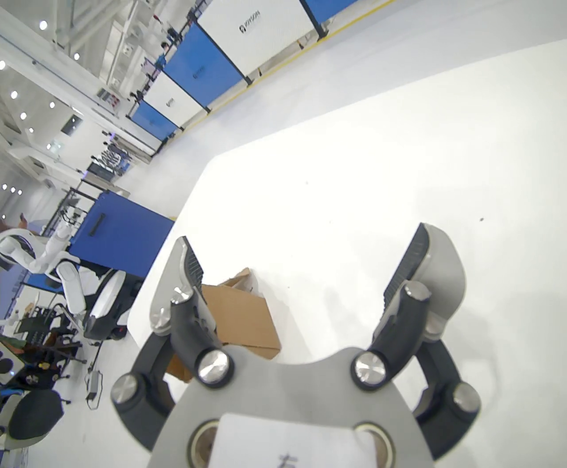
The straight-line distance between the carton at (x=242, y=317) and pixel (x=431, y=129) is 0.35 meters.
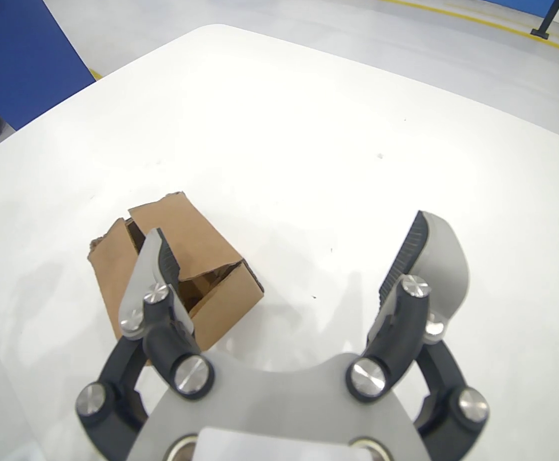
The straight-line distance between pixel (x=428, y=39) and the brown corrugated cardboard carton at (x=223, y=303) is 2.48 meters.
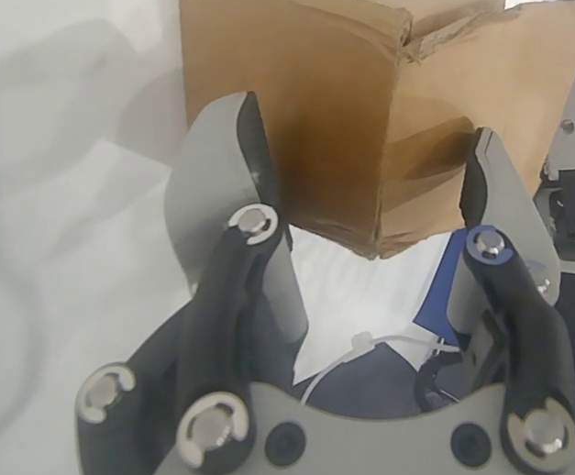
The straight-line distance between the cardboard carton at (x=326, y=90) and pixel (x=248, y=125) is 0.02 meters.
